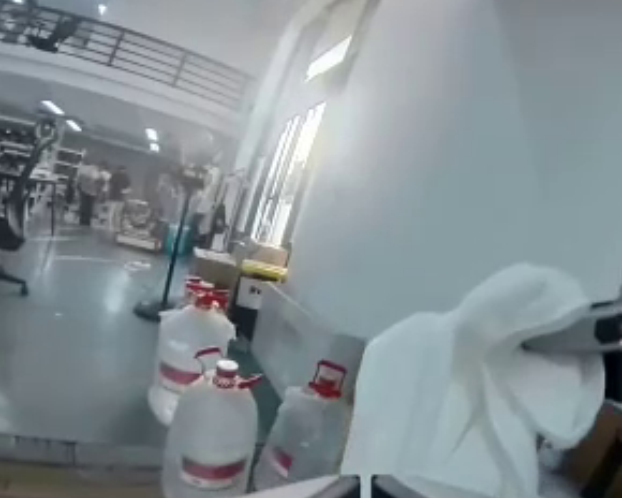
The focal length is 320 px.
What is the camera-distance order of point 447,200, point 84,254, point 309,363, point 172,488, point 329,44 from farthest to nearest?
point 329,44 → point 84,254 → point 309,363 → point 447,200 → point 172,488

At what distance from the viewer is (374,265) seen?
1.562 m

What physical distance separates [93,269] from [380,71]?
10.289ft

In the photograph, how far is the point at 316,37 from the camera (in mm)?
4902

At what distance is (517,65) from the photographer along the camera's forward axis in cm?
108.4

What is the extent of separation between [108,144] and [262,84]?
9.146 ft

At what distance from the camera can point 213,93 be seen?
594.9 cm

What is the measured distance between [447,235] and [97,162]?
19.392 feet

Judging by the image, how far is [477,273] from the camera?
1027mm

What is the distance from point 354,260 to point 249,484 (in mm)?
1177

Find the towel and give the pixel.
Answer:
[464,387]

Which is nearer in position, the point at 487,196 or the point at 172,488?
the point at 172,488

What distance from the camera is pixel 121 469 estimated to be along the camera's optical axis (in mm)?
948

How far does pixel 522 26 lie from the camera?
1103 mm

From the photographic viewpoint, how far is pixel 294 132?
417.7cm

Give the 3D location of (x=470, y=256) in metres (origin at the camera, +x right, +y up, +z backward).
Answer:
(0.565, -0.013, -1.073)

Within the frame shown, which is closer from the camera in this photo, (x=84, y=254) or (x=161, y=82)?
(x=84, y=254)

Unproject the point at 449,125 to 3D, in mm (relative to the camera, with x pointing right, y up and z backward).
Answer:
(591, 565, -1347)
